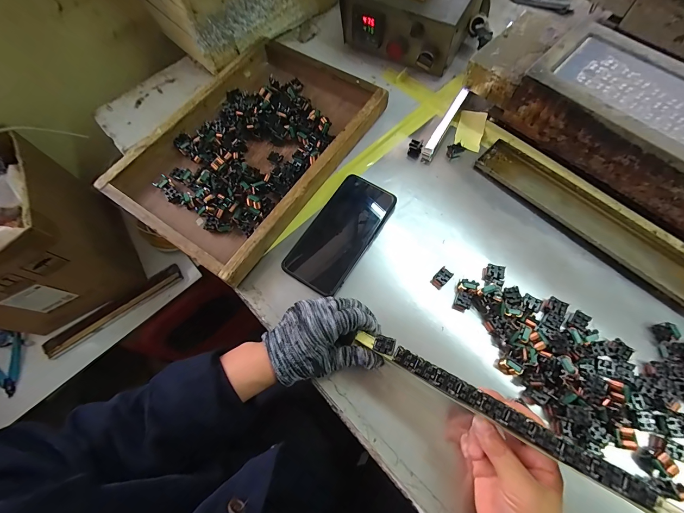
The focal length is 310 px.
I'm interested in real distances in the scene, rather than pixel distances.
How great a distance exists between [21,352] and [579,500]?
92.8cm

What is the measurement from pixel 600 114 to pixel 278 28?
0.494 m

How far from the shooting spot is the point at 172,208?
424mm

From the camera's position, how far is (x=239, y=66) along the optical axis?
0.480 metres

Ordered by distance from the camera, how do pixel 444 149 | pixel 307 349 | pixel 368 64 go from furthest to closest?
pixel 368 64 → pixel 444 149 → pixel 307 349

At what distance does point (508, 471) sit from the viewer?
245mm

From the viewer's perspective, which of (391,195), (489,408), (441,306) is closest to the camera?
(489,408)

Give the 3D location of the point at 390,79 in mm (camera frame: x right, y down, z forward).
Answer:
(79, -287, 500)

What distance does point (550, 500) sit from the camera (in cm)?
24.2

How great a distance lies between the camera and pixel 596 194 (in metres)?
0.392

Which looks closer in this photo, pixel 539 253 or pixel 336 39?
pixel 539 253

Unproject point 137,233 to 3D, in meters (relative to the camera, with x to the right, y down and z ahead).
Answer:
(-0.426, -0.048, 0.644)

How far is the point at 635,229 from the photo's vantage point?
14.77 inches

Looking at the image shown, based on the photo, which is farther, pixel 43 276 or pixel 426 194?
pixel 43 276

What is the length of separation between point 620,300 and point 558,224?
0.108m

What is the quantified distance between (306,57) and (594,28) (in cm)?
37.8

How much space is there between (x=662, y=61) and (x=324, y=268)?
1.497 ft

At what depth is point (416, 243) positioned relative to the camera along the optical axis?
395 millimetres

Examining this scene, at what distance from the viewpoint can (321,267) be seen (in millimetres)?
379

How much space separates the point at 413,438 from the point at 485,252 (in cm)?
23.1

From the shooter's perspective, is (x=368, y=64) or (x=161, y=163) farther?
(x=368, y=64)

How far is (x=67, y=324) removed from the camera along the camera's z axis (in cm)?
61.5

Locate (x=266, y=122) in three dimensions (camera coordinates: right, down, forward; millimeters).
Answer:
(-107, -191, 440)
